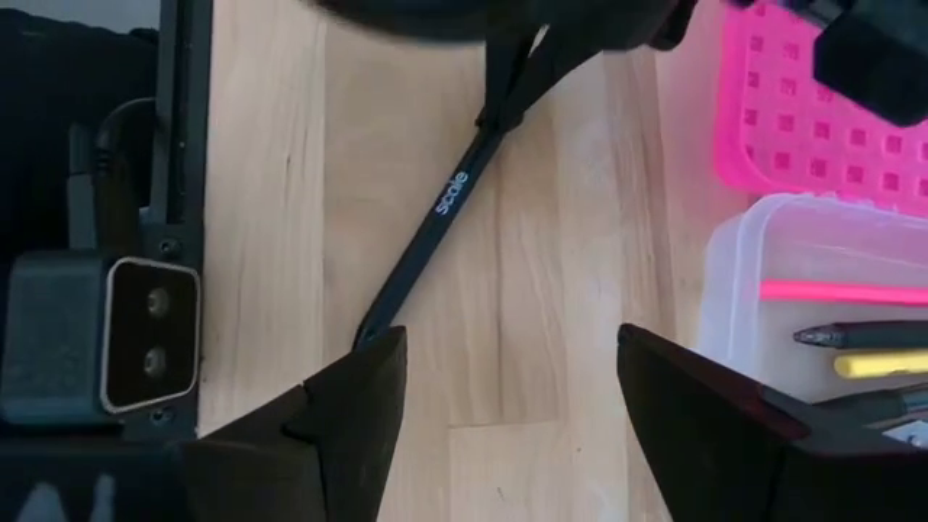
Prompt: If the gripper moved a little to the right in this view, would it get closer to the yellow pencil located at <872, 364>?
Response: yes

Prompt: If the picture stays fixed, which way must the frame move to put the black pen located at <877, 334> in the centre, right or left?
Response: right

